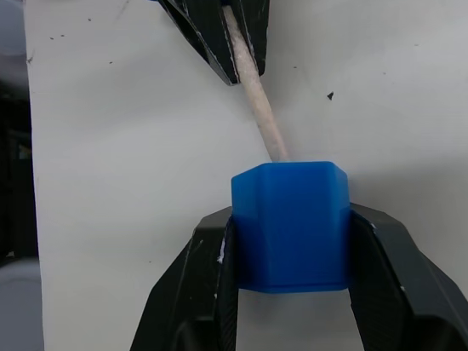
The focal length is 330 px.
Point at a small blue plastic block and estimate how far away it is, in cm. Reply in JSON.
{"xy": [290, 205], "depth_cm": 7.8}
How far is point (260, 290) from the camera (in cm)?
7.9
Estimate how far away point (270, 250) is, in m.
0.078
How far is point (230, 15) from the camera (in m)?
0.089
